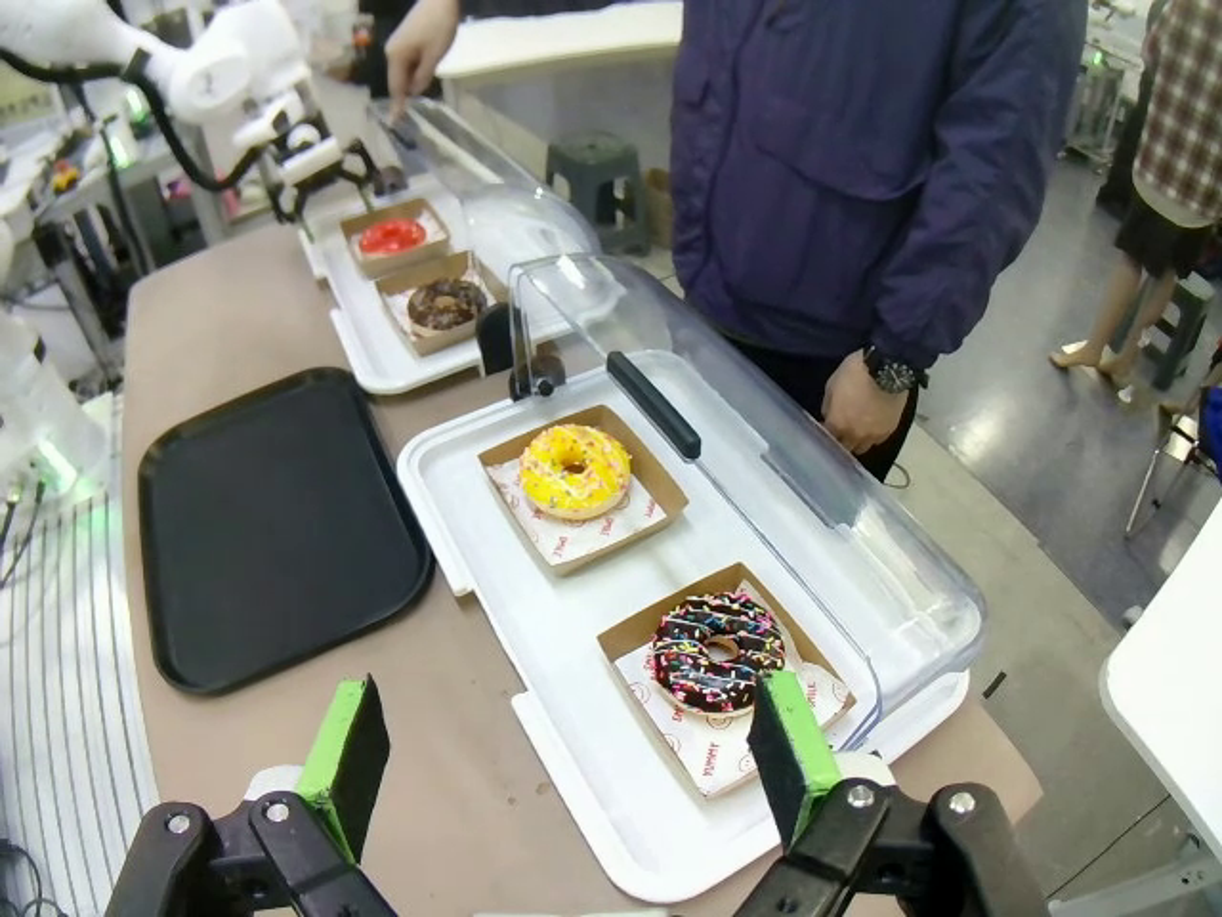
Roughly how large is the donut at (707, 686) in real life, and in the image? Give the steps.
True size ≈ 9.2 cm
Opposite edges: (652, 653), (783, 653)
Apparent size = 783 - 652 = 131 px
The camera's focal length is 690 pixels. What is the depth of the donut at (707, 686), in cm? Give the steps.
Depth = focal length · true size / apparent size = 690 · 9.2 / 131 = 48.5 cm
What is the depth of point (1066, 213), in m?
2.953
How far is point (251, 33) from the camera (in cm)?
61.8
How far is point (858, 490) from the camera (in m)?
0.416
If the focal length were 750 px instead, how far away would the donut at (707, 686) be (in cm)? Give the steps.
Depth = focal length · true size / apparent size = 750 · 9.2 / 131 = 52.7 cm
